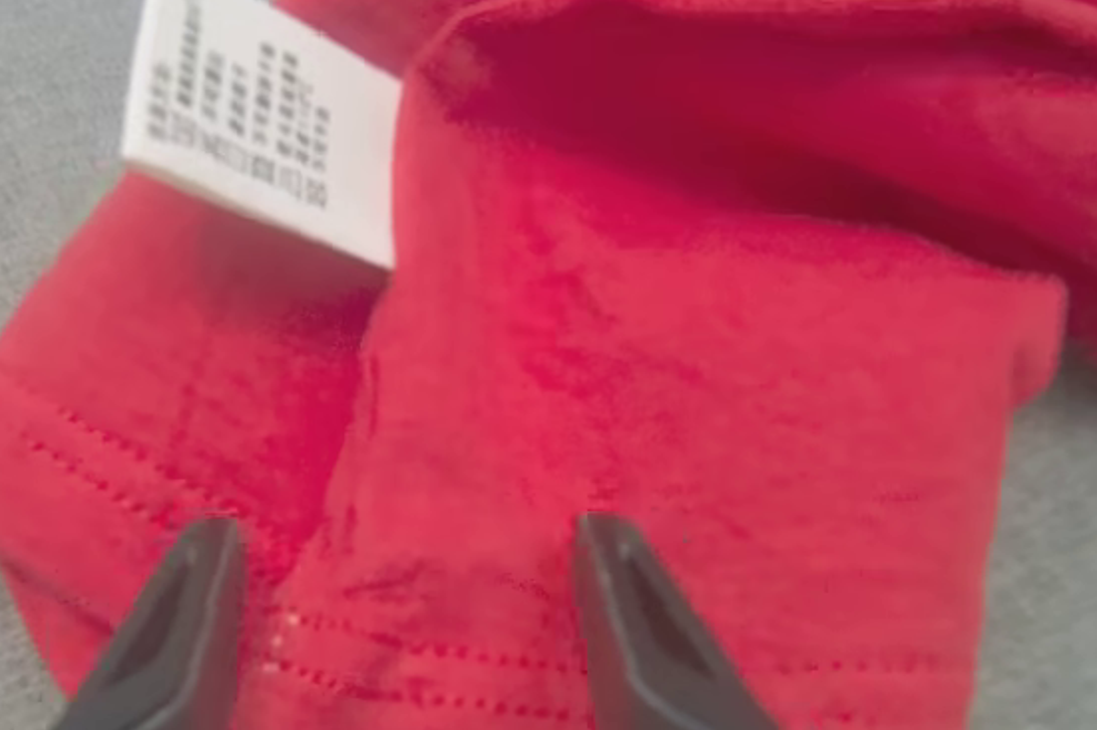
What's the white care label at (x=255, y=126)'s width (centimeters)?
My estimate is 2.9 cm.
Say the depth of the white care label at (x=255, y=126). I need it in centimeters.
The camera is 9.8 cm from the white care label at (x=255, y=126).
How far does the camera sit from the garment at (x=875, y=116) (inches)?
It's about 4.1 in away.
